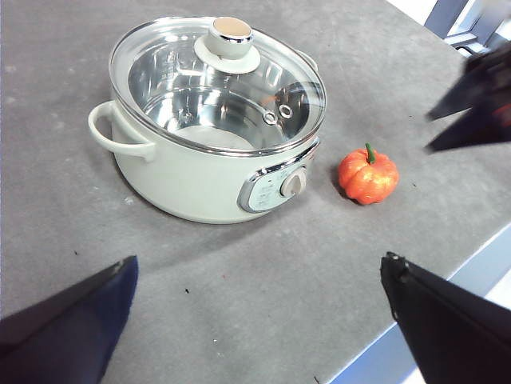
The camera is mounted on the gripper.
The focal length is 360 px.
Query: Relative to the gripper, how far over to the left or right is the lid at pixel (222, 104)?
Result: 5.5 cm left
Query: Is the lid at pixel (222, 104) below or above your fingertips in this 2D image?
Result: above
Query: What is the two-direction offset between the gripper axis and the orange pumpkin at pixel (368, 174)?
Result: 14.6 cm right and 7.8 cm down
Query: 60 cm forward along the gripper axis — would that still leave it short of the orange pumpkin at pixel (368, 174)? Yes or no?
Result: no
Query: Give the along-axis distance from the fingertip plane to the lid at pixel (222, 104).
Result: approximately 40.7 cm
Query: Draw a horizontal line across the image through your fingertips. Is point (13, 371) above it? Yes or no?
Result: no
